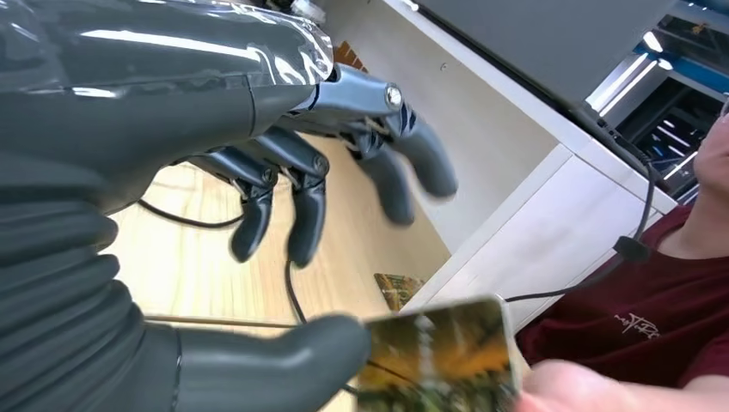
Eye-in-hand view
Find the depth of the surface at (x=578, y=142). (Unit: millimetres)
Its depth is about 282 mm.

